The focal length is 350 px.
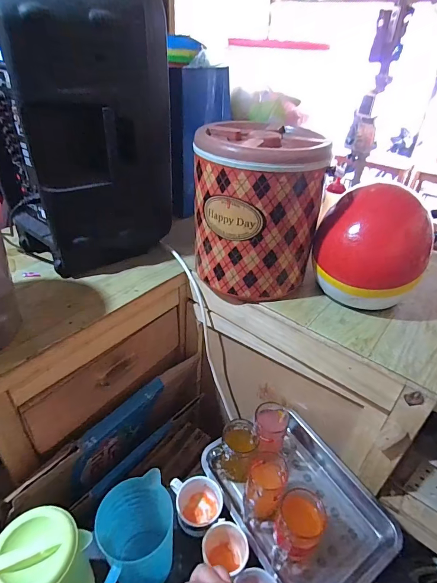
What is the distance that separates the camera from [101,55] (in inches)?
23.88

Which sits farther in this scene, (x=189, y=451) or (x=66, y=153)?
(x=189, y=451)

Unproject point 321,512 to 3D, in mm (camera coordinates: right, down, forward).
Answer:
(180, 385, 603)

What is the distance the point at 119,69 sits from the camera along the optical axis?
625 mm

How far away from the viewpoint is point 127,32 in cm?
59.9

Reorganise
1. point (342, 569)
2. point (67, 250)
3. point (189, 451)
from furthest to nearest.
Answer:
point (189, 451)
point (67, 250)
point (342, 569)

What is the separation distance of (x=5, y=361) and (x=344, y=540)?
69.6 cm

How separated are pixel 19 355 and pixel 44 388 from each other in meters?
0.10

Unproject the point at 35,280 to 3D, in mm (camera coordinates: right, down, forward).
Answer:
(-416, -25, 784)

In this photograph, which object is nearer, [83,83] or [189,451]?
[83,83]

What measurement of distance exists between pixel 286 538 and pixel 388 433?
26.0 centimetres

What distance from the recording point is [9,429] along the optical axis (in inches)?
24.60

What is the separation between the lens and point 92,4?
0.57 meters

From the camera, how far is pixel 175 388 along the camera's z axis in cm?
100.2

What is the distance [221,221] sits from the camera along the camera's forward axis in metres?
0.67

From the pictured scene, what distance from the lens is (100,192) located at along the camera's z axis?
2.398 feet

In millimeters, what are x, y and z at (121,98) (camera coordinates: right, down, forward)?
(-183, -363, 650)

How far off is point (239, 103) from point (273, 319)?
58.0cm

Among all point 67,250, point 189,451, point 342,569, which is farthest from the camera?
point 189,451

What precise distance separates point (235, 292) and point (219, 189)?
0.726 ft

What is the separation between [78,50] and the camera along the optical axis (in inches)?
23.39

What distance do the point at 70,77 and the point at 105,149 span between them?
0.420 ft

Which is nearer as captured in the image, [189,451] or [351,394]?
[351,394]
